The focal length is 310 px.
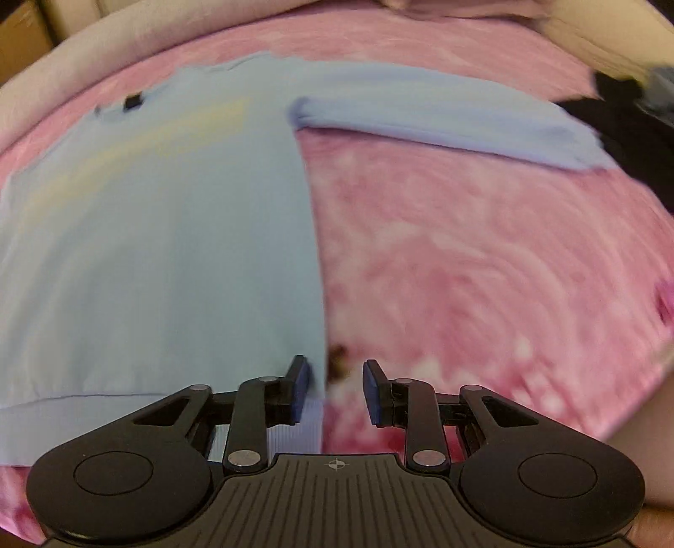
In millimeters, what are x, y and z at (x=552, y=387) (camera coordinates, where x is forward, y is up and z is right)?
(150, -61, 138)

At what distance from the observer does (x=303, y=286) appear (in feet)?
0.627

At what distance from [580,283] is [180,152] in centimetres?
38.3

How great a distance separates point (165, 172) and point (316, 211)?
17.1 cm

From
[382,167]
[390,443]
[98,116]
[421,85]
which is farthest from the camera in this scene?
[98,116]

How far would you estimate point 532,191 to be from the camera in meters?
0.217

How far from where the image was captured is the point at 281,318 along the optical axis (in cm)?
18.3

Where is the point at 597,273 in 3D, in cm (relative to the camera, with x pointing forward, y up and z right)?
(17.9, 1.2, 21.2)

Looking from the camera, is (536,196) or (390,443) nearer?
(390,443)

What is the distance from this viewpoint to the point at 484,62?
0.338 meters

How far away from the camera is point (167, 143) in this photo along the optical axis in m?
0.290

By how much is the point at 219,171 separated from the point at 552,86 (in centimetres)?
49.1

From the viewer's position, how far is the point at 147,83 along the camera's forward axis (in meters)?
0.389

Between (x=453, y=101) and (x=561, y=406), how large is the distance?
0.317 metres

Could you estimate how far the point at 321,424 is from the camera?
0.494ft

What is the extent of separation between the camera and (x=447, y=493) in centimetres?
4.5

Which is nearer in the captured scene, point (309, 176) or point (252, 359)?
point (252, 359)

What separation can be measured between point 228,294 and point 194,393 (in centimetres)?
11.7

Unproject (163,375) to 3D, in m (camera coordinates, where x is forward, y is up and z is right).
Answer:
(0.170, -0.055, -0.105)

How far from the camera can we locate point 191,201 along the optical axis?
0.781 ft

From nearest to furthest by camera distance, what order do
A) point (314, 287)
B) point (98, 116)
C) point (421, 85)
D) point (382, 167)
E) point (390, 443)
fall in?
point (390, 443)
point (314, 287)
point (382, 167)
point (421, 85)
point (98, 116)

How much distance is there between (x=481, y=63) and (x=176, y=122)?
0.440m

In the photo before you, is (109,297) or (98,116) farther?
(98,116)
